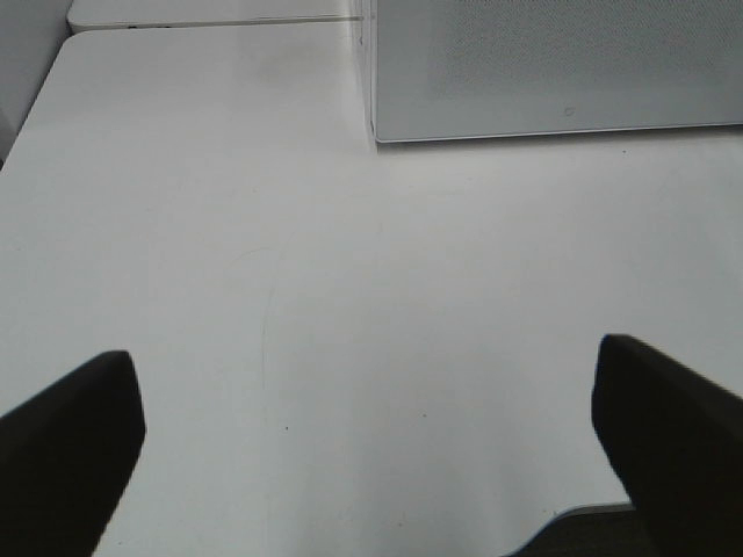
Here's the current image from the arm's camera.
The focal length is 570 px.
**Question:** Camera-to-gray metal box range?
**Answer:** approx. 48.3cm

